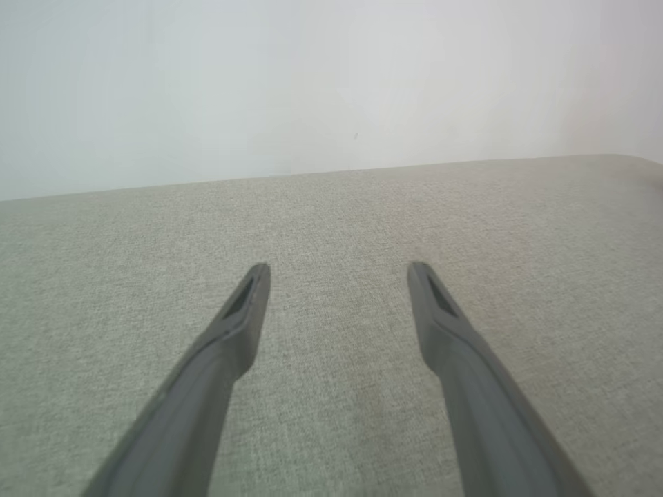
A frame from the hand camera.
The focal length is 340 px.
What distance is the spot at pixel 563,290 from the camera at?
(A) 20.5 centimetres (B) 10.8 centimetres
(A)
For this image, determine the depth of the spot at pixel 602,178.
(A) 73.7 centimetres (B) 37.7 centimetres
(B)
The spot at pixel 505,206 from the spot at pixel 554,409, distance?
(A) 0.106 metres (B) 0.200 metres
(B)
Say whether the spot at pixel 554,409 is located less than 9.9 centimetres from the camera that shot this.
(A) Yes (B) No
(B)
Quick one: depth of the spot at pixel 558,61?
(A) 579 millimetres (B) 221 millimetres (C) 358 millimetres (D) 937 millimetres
(A)
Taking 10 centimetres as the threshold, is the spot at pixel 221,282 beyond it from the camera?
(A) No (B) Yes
(B)
